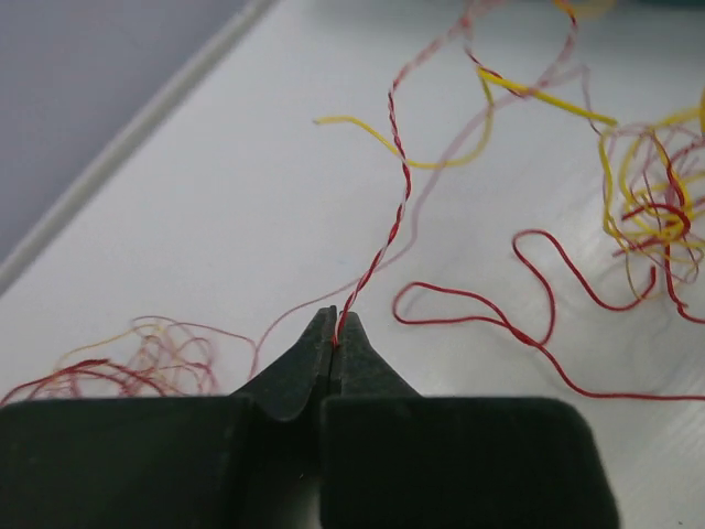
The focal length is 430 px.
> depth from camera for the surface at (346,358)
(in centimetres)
approximately 10 cm
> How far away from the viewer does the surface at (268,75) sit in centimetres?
approximately 46 cm
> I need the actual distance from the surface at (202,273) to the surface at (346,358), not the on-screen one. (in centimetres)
approximately 34 cm
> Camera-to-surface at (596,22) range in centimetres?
approximately 36 cm
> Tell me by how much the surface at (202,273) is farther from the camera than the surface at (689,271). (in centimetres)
approximately 12 cm
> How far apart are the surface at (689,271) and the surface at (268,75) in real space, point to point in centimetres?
approximately 42 cm
